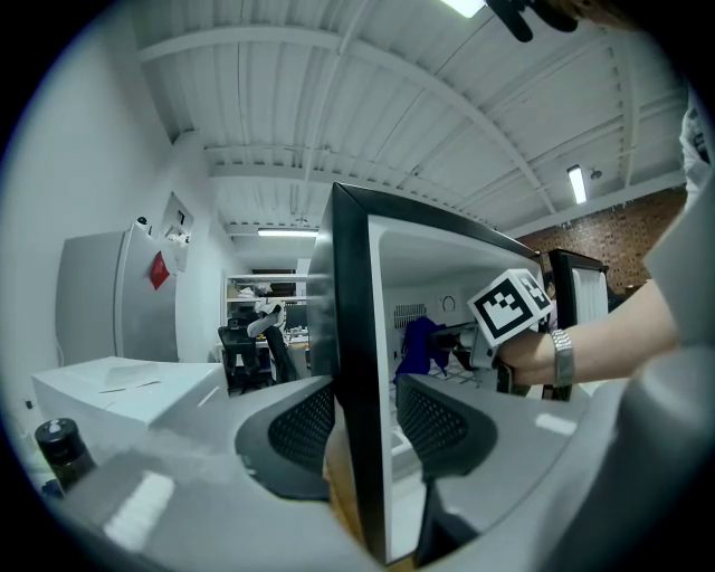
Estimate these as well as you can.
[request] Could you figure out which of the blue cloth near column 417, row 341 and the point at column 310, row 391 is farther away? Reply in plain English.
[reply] The more distant is the blue cloth near column 417, row 341.
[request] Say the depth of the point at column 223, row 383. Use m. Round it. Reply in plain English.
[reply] About 0.33 metres.
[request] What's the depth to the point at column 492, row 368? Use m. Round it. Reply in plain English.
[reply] Approximately 0.17 metres.
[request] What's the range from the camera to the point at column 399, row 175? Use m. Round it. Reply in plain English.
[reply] Close to 2.09 metres.
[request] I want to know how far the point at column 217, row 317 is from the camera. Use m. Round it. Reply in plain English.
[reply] Depth: 2.31 metres.
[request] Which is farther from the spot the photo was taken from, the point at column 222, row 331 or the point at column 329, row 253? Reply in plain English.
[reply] That would be the point at column 222, row 331.
